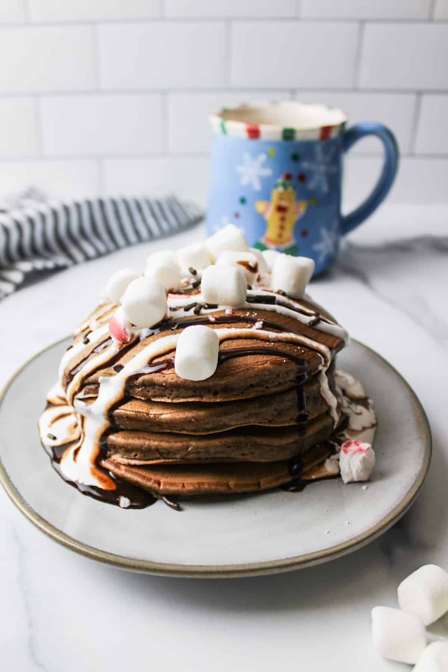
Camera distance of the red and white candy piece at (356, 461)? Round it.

Close to 45 cm.

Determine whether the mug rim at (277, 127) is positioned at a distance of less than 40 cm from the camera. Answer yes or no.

No.

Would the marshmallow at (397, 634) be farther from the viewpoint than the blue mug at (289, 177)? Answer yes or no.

No.

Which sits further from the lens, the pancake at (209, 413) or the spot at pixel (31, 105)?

It's the spot at pixel (31, 105).

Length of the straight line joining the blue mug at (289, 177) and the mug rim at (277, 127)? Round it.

roughly 3 cm

